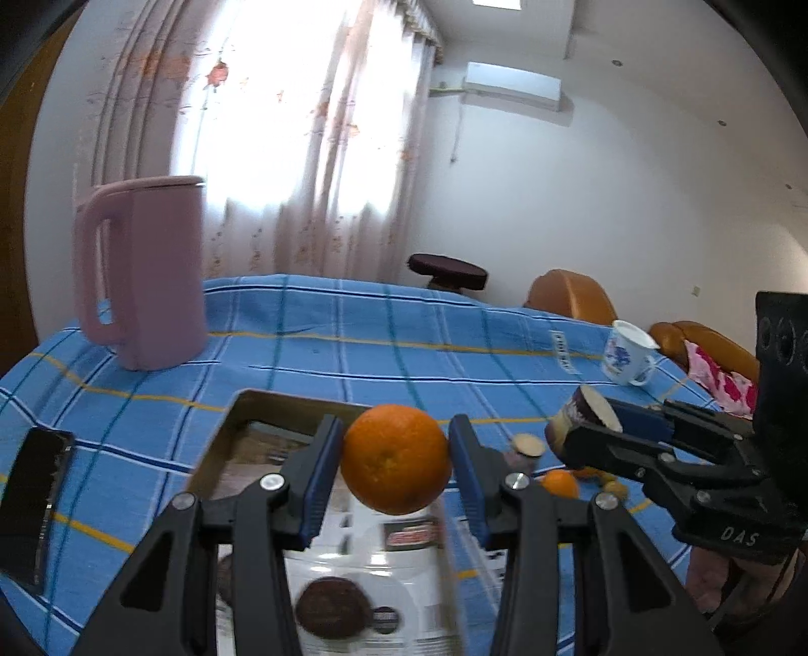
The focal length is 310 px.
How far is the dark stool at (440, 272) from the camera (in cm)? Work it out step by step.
Actual size ≈ 56.4 cm
Edges: (408, 267), (486, 280)
Size in pixels = √((486 - 408)² + (280 - 267)²) = 79 px
Distance = focal length × actual size / size in pixels = 310 × 56.4 / 79 = 221.3 cm
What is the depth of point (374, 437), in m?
0.11
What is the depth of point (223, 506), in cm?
6.8
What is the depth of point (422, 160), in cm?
233.1
